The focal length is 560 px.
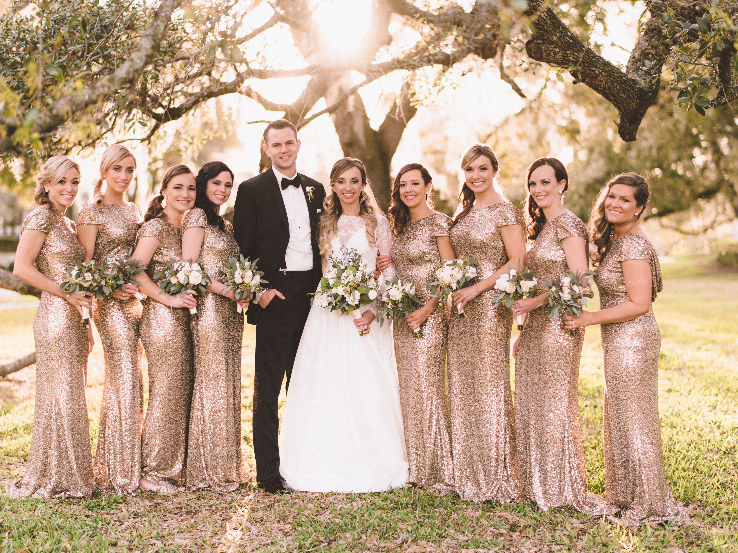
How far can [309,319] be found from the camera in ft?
16.8

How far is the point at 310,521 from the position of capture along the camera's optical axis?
4.26 metres

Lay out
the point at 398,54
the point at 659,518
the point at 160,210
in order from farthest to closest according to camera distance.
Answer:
the point at 398,54 → the point at 160,210 → the point at 659,518

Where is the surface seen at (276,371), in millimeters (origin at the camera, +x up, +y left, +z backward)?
(-849, 828, -4971)

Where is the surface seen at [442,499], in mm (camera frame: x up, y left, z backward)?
(-1837, -605, -4612)

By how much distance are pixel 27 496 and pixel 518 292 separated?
170 inches

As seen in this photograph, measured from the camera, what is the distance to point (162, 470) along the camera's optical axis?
4827 millimetres

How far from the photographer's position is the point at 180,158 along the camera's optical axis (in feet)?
26.9

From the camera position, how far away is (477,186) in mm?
4805

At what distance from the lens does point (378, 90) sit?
25.2 feet

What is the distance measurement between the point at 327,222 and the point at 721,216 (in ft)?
98.7

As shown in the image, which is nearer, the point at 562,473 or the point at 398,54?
the point at 562,473

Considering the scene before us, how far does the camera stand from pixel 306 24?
20.4 feet

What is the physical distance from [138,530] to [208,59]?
134 inches

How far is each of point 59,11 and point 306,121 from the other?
9.08 feet

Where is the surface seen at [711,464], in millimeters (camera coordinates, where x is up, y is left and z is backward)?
(-1764, -3215, -5341)

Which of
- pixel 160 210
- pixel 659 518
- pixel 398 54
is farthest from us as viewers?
pixel 398 54

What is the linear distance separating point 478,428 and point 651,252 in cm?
195

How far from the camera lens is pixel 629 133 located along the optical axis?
217 inches

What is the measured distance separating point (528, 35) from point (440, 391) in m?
3.43

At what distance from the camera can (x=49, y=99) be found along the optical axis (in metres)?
2.91

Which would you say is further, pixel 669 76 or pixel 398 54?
pixel 398 54

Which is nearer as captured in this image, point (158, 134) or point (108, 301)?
point (108, 301)
